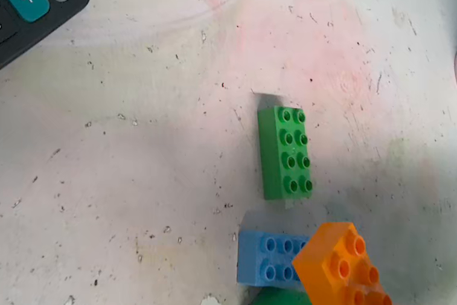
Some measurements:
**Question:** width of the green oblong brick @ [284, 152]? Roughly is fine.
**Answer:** 4 cm.

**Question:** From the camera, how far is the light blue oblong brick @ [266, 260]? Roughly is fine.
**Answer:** 27 cm.

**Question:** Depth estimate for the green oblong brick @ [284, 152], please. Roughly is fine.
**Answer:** 30 cm.

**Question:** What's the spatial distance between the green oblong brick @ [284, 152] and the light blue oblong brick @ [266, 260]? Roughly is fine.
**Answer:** 7 cm.

